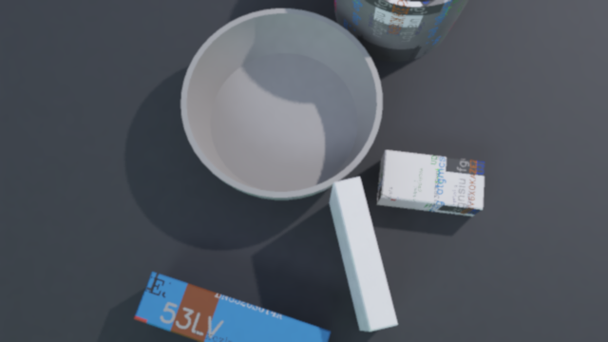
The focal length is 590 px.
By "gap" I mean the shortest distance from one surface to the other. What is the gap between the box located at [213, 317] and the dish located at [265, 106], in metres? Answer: 0.06 metres
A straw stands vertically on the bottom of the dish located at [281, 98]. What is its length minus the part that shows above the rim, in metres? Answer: 0.04 metres
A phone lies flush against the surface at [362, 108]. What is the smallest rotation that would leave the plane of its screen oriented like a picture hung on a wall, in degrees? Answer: 16°
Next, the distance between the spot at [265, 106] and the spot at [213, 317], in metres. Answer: 0.14 metres
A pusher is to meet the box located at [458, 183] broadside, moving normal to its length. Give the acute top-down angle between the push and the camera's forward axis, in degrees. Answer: 7°
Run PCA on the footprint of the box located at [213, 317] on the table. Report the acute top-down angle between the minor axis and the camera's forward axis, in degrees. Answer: 18°
